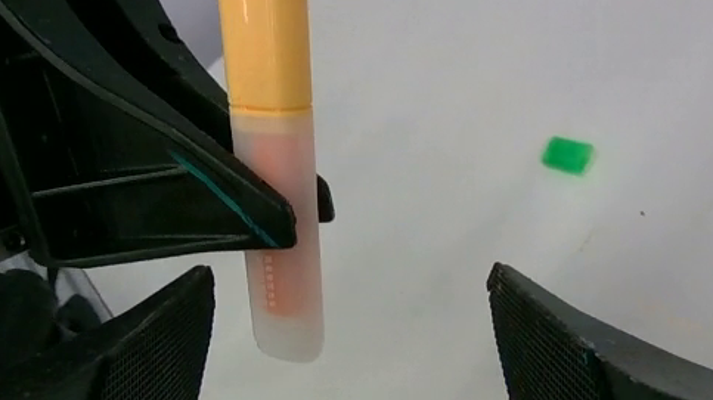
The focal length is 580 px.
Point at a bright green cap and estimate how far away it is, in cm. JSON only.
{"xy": [567, 154], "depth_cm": 44.6}
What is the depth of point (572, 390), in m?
0.095
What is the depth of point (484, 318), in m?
0.409
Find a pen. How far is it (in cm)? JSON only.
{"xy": [278, 163], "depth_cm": 14.7}
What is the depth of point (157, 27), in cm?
18.2
